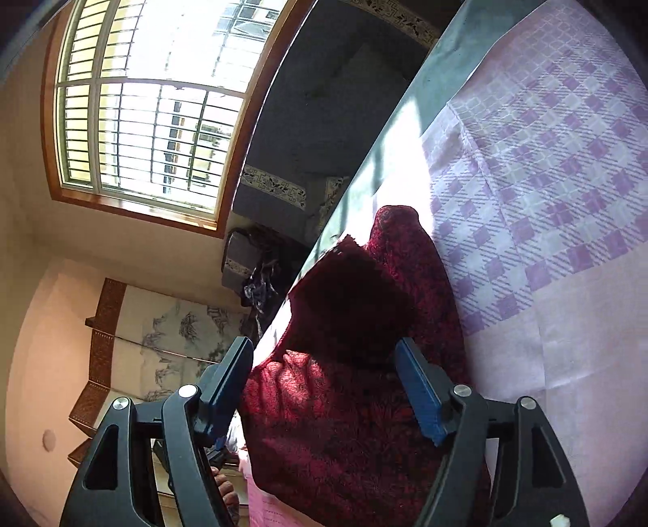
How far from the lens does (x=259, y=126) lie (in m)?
0.961

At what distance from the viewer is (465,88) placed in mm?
145

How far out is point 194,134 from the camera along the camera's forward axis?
4.167 ft

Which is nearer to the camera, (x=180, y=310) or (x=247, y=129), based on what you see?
(x=247, y=129)

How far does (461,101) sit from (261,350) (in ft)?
2.372

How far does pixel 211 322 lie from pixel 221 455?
1763 mm

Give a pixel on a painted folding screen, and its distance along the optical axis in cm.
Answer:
[162, 337], 174.4 cm

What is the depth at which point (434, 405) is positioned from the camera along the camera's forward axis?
0.071 m

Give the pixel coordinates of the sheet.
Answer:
[547,183]

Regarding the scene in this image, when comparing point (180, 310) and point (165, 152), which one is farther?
point (180, 310)

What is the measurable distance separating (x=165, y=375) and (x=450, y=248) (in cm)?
221.3

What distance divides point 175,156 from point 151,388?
5.957 feet

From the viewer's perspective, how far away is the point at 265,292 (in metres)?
1.122

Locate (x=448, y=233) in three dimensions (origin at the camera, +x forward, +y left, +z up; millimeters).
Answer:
(172, -95, 32)

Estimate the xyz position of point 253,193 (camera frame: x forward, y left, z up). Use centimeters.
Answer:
(124.5, 37.0, 43.8)

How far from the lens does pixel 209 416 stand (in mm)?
69

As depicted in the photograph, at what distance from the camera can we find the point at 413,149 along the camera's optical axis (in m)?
0.234

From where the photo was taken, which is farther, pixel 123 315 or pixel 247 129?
pixel 123 315

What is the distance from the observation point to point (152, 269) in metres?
1.729
